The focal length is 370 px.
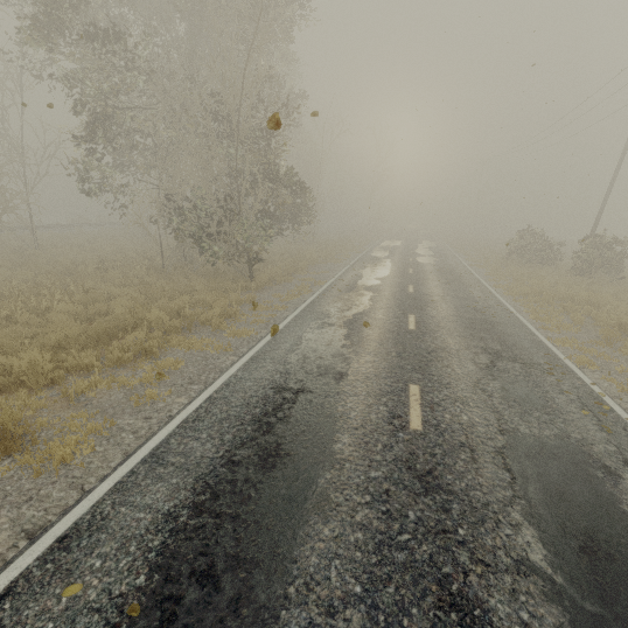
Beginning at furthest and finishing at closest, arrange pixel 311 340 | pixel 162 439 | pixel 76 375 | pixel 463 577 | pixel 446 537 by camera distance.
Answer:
pixel 311 340
pixel 76 375
pixel 162 439
pixel 446 537
pixel 463 577

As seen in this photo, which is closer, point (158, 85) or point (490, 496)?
point (490, 496)

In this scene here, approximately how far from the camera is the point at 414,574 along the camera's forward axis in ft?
10.9

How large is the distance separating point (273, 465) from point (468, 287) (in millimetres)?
14171

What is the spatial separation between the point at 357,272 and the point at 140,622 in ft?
57.2

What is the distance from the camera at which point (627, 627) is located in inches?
114

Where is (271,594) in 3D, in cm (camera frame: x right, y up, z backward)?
(-35, -236, -319)

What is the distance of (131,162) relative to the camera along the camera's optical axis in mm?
19655

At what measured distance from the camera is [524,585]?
3219mm

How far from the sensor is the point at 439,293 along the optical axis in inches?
582

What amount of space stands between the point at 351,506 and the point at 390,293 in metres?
11.1

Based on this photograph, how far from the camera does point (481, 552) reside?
353cm

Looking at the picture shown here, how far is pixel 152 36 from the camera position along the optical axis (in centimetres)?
1626

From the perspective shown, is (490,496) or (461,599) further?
(490,496)

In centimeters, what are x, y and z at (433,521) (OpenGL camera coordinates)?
(127, -219, -389)

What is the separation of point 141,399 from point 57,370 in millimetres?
1898

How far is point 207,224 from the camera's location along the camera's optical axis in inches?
653

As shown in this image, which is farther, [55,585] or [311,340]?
[311,340]

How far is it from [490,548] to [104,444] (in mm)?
5186

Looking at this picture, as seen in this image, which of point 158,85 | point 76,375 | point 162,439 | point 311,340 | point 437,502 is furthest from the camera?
point 158,85

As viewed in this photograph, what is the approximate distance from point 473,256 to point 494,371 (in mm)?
25822

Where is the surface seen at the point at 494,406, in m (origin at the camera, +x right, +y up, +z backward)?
(3.10, -1.59, -6.21)

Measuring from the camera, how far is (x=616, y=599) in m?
3.10
